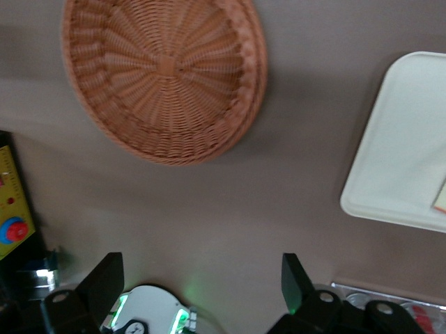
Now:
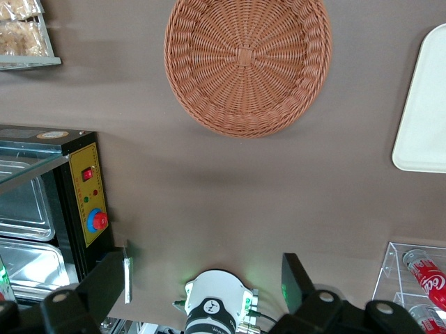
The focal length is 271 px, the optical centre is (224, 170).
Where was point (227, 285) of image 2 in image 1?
[159, 304]
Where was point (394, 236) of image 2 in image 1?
[338, 277]
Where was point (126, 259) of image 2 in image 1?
[51, 271]
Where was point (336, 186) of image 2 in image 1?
[277, 221]
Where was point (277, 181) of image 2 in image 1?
[213, 208]
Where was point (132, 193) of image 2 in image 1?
[58, 200]
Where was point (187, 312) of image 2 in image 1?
[114, 330]
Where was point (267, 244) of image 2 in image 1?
[203, 268]
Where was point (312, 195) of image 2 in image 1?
[251, 227]
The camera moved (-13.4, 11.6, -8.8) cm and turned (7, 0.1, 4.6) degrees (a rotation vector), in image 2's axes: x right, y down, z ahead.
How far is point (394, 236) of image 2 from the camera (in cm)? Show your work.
Match in image 1: (338, 277)
Lens distortion: small
Corrected for the turn = (338, 277) rotated by (-7, -0.1, -4.6) degrees = (354, 307)
Parallax in y = 307 - 236 = 71 px
Pixels from centre = 307 - 170 = 137 px
Depth = (focal length * move down - pixels from centre * move ahead) / parallax = (271 * 11.6 - 137 * (-8.8)) / 71 = (3143.6 - (-1205.6)) / 71 = 4349.2 / 71 = 61.3 cm
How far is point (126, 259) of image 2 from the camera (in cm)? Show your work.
Match in image 1: (51, 271)
Lens distortion: small
Corrected for the turn = (51, 271) rotated by (-7, -0.1, -4.6) degrees = (51, 326)
Parallax in x = 51 - 126 = -75 px
Pixels from centre = 51 - 224 = -173 px
Depth = (focal length * move right - pixels from centre * move ahead) / parallax = (271 * (-13.4) - (-173) * (-8.8)) / (-75) = (-3631.4 - 1522.4) / (-75) = -5153.8 / (-75) = 68.7 cm
